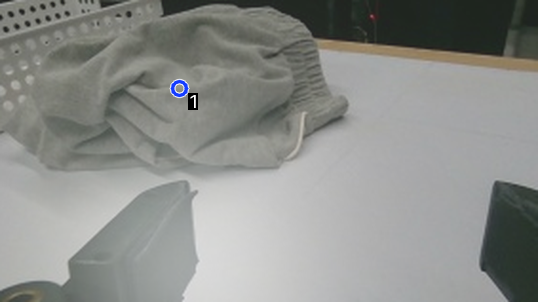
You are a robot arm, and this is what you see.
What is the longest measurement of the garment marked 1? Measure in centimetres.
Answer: 23.2
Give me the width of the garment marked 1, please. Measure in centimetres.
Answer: 11.8
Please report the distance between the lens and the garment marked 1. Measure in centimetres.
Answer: 28.3
